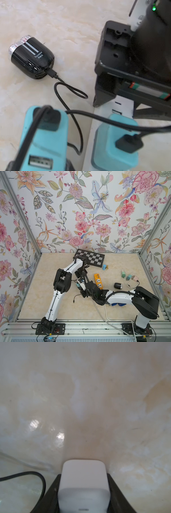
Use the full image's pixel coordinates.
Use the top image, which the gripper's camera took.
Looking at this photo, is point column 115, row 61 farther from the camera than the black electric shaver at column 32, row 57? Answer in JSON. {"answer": false}
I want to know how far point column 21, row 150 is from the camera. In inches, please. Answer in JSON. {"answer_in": 2.8}
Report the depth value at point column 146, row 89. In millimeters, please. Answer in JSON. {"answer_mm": 158}
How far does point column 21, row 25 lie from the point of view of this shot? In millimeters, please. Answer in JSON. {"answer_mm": 305}
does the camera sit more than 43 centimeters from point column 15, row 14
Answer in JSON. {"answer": false}
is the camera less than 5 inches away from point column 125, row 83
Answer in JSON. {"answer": false}
